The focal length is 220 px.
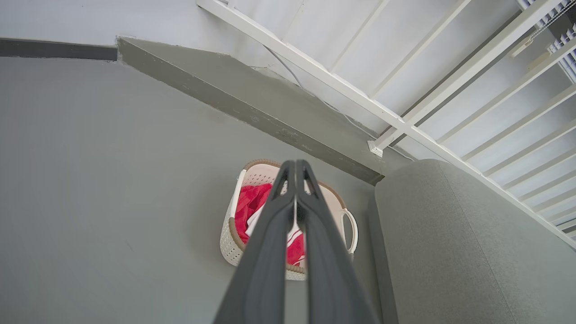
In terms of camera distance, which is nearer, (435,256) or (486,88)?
(435,256)

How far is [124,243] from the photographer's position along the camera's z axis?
0.396 m

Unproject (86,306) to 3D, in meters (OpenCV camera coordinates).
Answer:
(-0.316, 0.240, 0.319)

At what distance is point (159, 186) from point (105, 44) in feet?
1.482

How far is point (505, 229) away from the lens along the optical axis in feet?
1.571

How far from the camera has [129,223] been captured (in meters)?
0.420

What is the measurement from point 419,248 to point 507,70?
896 mm

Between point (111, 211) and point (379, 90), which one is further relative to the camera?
point (379, 90)

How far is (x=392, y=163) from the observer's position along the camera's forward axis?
1016 mm

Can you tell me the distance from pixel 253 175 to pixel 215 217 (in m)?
0.133

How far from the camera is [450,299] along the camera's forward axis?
404 mm

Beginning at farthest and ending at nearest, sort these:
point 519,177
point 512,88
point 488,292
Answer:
1. point 519,177
2. point 512,88
3. point 488,292

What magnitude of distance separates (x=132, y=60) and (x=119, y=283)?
0.601m

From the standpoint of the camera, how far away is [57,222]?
14.21 inches

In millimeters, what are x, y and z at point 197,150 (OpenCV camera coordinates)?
(-246, -9, 601)

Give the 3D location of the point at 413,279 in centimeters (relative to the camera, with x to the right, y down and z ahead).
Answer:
(28.4, 28.3, 48.2)

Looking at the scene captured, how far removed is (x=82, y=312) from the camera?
0.312 m

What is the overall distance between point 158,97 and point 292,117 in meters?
0.436

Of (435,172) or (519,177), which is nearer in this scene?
(435,172)

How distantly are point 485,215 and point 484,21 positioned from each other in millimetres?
797

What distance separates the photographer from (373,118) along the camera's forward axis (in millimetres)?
1098

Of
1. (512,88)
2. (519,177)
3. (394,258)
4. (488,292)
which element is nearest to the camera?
(488,292)

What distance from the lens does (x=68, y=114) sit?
1.564 feet
